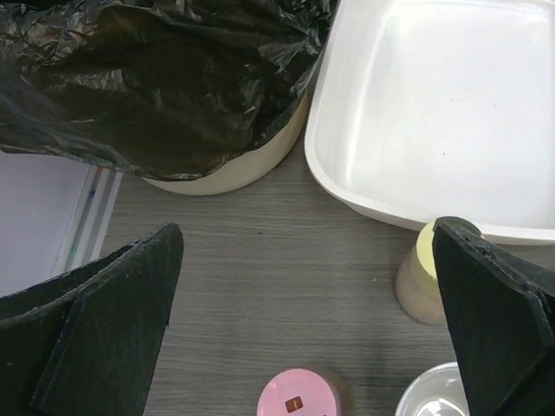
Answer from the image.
**Question:** For a person facing the camera, which one is on their right, the yellow-capped jar at (420,283) or the pink-capped jar at (299,395)?
**Answer:** The pink-capped jar.

**Question:** If a robot misplaced the pink-capped jar at (299,395) onto the yellow-capped jar at (420,283)'s location, which direction in the image fixes it, right or left?
**Answer:** Left.

